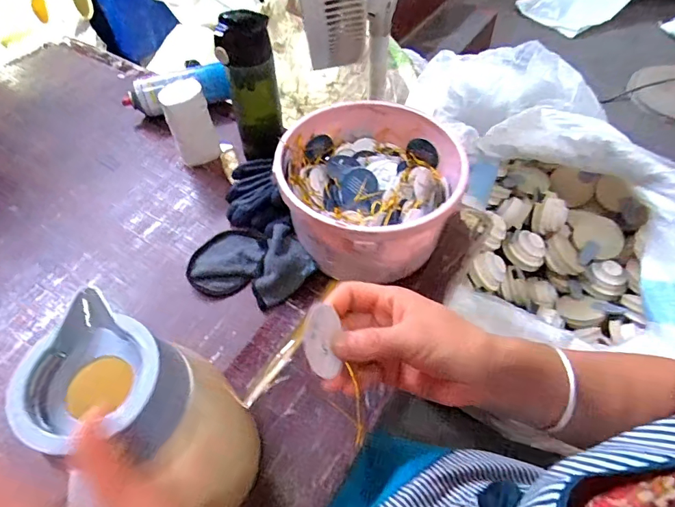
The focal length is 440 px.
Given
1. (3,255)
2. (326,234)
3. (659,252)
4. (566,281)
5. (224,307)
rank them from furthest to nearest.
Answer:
1. (566,281)
2. (659,252)
3. (3,255)
4. (224,307)
5. (326,234)

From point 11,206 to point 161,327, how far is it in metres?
0.347

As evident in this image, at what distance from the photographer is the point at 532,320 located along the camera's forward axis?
717 mm

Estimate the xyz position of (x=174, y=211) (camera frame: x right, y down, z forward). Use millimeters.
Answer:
(-242, -63, 660)

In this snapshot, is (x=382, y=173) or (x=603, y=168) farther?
(x=603, y=168)

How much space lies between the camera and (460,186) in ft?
1.673

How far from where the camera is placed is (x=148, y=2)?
180.5 cm

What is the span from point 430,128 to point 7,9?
1730 millimetres

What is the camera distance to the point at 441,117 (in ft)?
3.653

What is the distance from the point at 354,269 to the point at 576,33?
247.8 centimetres

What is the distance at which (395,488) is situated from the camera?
0.464 meters

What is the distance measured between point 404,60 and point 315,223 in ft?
4.310

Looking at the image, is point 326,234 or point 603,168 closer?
point 326,234

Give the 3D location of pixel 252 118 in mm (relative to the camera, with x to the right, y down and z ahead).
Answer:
(-128, -203, 668)

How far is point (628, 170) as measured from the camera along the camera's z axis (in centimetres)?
76.1

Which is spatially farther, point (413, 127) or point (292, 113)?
point (292, 113)

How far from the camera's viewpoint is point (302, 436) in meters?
0.465

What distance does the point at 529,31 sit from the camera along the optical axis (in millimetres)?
2223

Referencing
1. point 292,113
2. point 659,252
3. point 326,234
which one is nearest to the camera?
point 326,234

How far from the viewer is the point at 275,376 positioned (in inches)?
19.72

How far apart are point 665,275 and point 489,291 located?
0.275 m

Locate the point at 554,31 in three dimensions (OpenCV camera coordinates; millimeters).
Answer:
(1116, -1141, 2284)

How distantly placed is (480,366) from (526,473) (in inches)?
11.18
